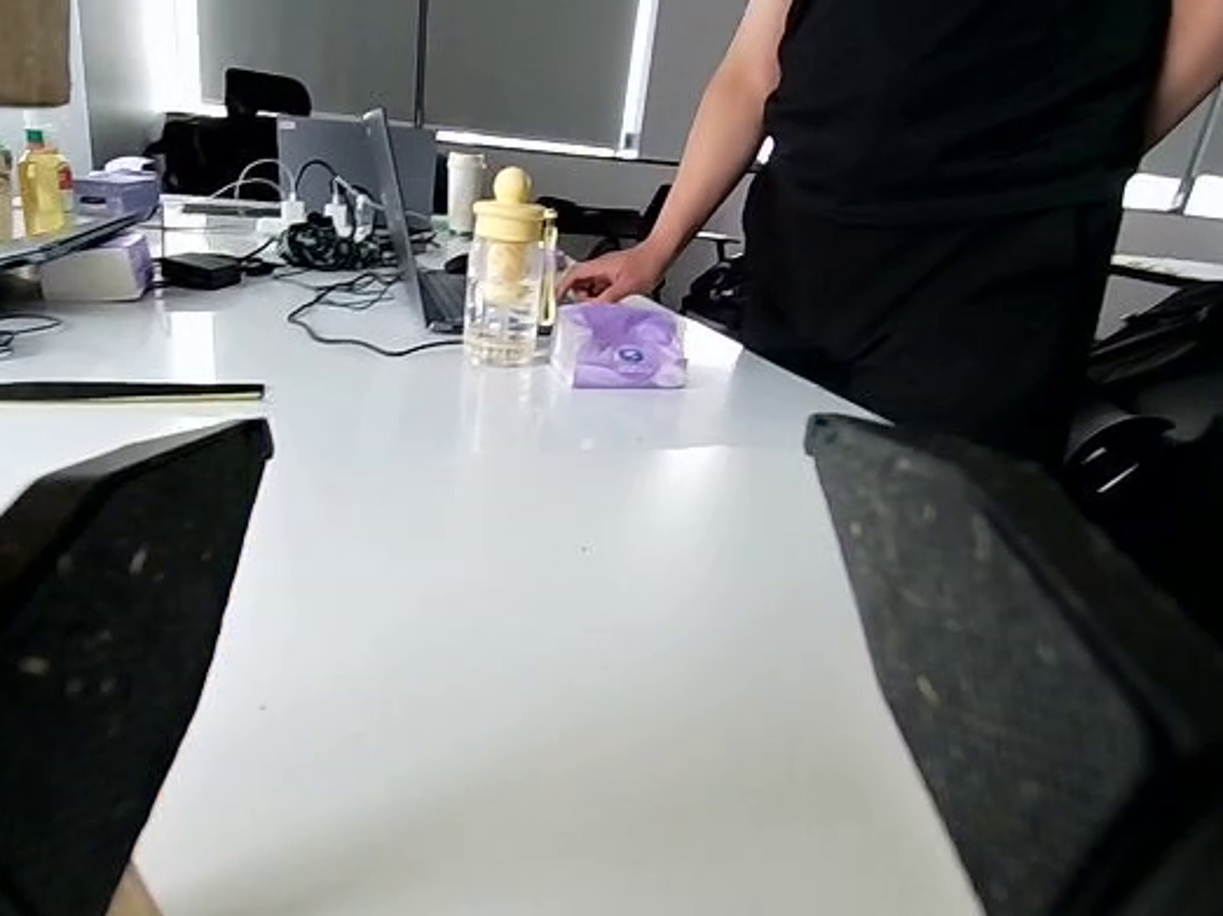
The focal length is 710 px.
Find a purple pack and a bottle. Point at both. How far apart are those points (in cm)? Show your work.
Purple pack: at (610, 343), depth: about 66.7 cm
Bottle: at (511, 237), depth: about 66.9 cm
Difference across the image: about 13.6 cm
Depth difference = 66.9 - 66.7 = 0.2 cm
Straight-line distance = sqrt(difference across the image^2 + depth difference^2) = sqrt(13.6^2 + 0.2^2) = 13.6 cm
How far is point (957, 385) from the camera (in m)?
0.701
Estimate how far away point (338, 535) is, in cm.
38.3
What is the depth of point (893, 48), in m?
0.658
